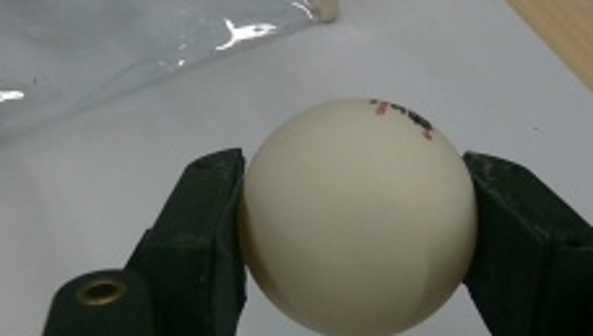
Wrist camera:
which farther the spot at pixel (165, 316) or the spot at pixel (303, 334): The spot at pixel (303, 334).
the spot at pixel (250, 105) depth from viewpoint: 282 mm.
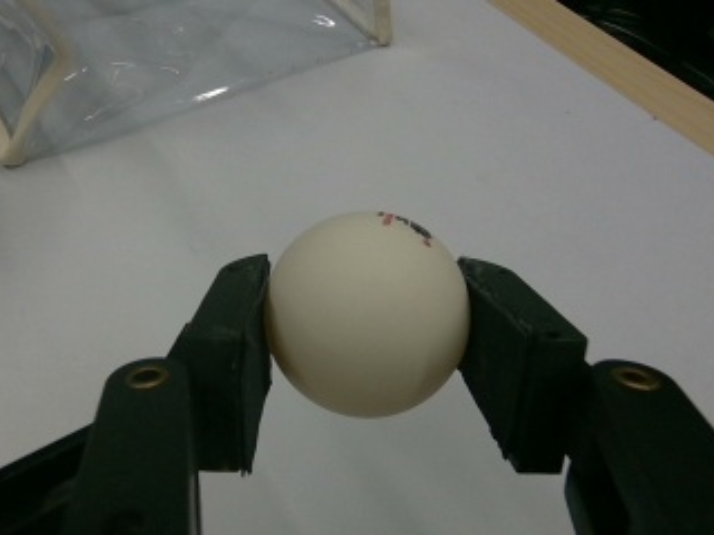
which farther the spot at pixel (494, 487) or the spot at pixel (498, 203): The spot at pixel (498, 203).
the spot at pixel (420, 170) depth from viewpoint: 269 mm.
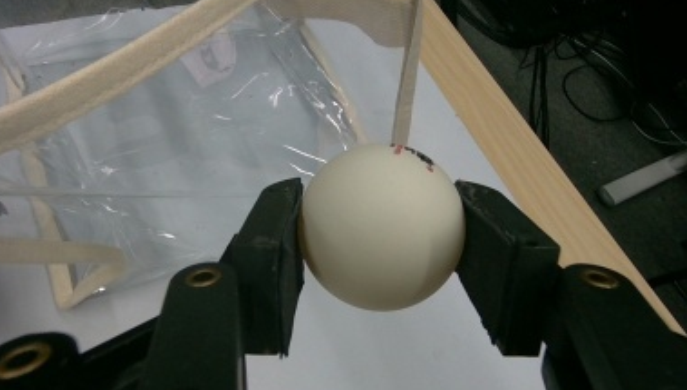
which farther the spot at pixel (62, 167) or the spot at pixel (374, 263): The spot at pixel (62, 167).
the spot at pixel (430, 207) depth from viewpoint: 80 mm.
